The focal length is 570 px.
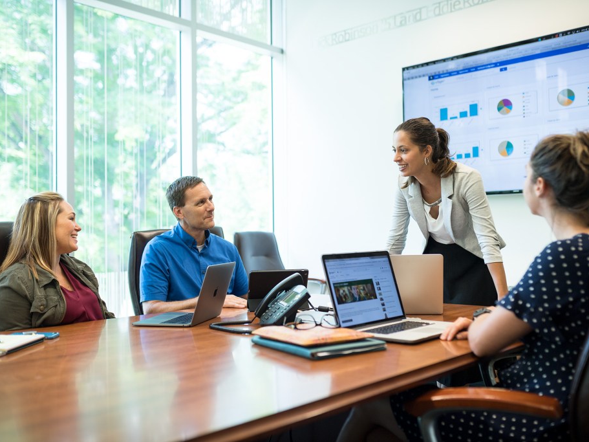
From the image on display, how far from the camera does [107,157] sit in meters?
4.16

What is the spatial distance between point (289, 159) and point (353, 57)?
3.71 feet

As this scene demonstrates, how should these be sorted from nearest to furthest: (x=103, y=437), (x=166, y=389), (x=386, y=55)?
(x=103, y=437) → (x=166, y=389) → (x=386, y=55)

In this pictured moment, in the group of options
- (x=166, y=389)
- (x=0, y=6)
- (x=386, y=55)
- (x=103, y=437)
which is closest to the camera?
(x=103, y=437)

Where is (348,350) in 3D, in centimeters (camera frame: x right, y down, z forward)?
(14, 34, 148)

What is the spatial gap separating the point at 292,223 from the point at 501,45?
94.7 inches

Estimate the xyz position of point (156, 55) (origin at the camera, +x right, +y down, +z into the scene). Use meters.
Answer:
(-1.09, -1.31, 4.49)

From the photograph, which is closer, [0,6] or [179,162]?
[0,6]

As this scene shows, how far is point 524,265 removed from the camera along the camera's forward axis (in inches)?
142

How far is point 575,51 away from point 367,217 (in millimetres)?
1909

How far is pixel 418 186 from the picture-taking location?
2.72m

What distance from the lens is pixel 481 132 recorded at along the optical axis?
3748 mm

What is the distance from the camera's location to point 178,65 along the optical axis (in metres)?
4.66

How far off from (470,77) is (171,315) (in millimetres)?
2637

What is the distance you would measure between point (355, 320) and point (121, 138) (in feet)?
9.83

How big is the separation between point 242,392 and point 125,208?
3.35m

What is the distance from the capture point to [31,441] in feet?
2.97

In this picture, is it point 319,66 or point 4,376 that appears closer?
point 4,376

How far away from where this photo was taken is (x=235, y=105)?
508cm

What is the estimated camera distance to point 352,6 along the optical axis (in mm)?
4642

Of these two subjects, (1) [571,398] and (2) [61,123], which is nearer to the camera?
(1) [571,398]

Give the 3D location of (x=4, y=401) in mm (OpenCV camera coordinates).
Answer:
(-569, 355, 1118)

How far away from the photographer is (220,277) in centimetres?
208
